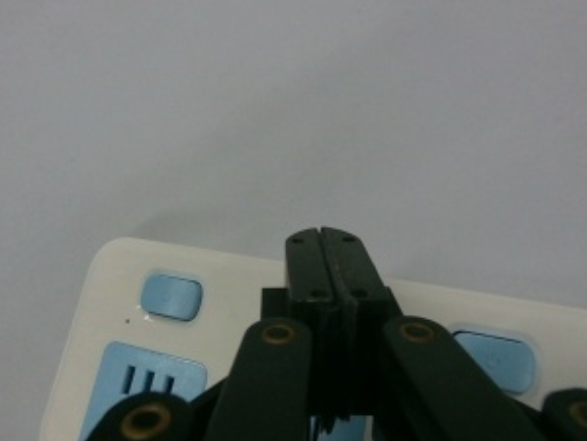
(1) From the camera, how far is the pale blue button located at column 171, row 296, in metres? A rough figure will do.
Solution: Somewhere near 0.12m.
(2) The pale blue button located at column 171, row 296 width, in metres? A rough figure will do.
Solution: My estimate is 0.01m.
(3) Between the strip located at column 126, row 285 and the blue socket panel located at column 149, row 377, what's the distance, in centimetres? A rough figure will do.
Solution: Somewhere around 3cm.
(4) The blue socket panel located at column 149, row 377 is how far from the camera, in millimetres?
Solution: 119mm or so.
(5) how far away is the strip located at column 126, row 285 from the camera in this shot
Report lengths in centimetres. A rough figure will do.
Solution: About 13cm from the camera.
